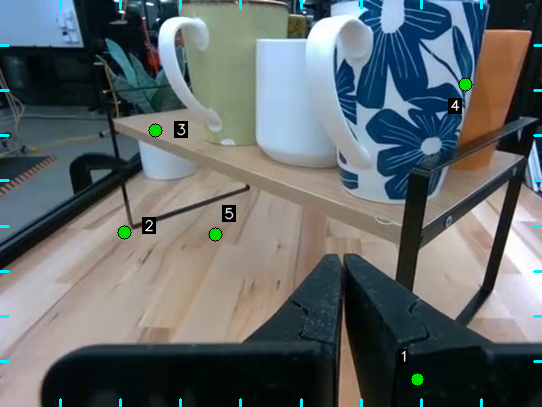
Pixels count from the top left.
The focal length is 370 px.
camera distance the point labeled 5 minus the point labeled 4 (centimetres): 32.4
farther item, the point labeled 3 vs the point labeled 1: point labeled 3
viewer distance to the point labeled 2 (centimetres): 52.3
